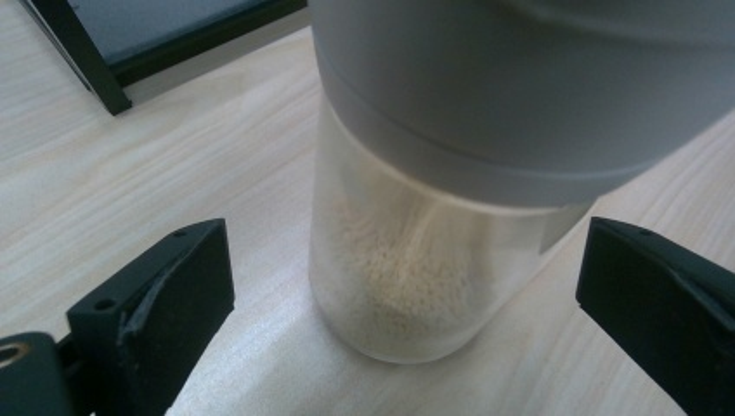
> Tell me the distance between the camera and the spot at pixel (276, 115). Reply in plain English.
Approximately 12.1 cm.
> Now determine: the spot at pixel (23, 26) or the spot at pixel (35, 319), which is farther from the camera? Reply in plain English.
I think the spot at pixel (23, 26).
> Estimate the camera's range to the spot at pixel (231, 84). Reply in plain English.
Estimated at 12.5 cm.
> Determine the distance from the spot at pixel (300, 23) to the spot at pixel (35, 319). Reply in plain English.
My estimate is 12.9 cm.
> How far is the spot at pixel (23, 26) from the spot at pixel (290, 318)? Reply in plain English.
approx 14.2 cm
